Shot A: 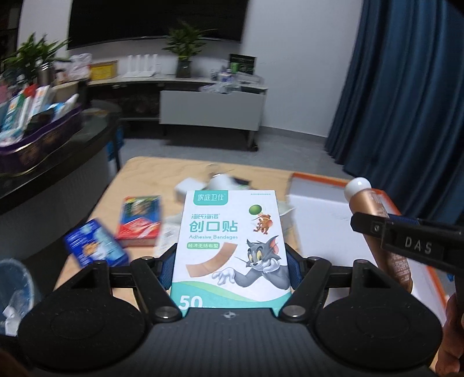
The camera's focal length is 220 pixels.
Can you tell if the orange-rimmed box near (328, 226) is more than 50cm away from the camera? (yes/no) no
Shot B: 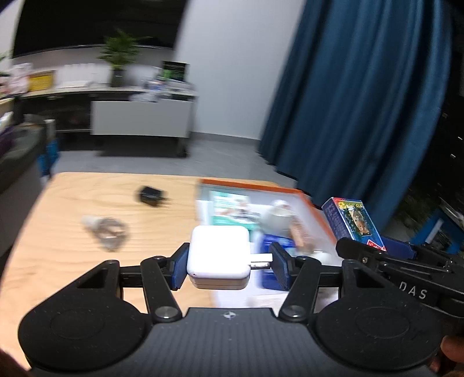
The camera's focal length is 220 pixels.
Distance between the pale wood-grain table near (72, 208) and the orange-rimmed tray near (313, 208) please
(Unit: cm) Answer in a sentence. I'd say 48.1cm.
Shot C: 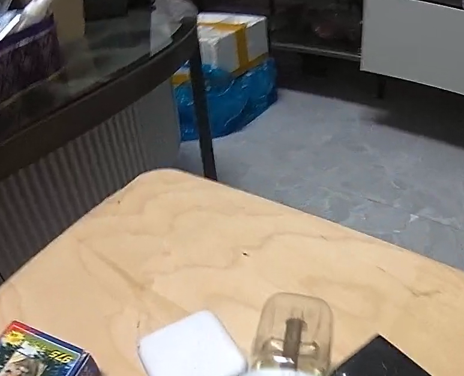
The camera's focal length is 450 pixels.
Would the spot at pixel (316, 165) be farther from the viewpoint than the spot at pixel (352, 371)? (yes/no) yes
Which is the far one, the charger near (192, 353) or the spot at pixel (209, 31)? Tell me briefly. The spot at pixel (209, 31), by depth.
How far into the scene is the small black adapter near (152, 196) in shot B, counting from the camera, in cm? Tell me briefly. 38.5cm or so.
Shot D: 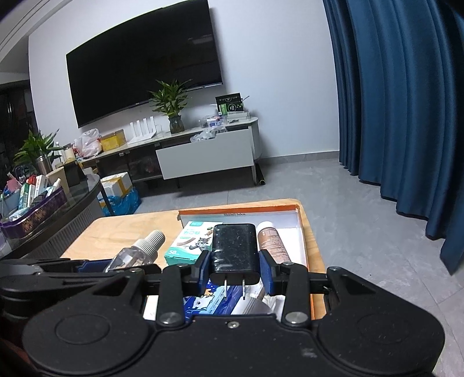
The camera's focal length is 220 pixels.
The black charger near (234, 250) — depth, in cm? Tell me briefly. Around 13.8cm.
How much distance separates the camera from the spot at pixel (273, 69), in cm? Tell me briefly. Roughly 143.5cm from the viewpoint.
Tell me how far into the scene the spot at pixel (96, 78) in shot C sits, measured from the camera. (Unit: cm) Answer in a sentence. It's about 40.6cm away.
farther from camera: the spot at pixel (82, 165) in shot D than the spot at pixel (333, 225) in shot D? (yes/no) yes
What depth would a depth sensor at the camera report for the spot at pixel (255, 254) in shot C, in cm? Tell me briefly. Approximately 27.3cm.
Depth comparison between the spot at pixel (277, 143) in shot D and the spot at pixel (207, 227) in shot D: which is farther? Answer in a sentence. The spot at pixel (277, 143) in shot D is deeper.
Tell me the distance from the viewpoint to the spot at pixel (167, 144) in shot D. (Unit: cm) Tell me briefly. Around 142.3cm.
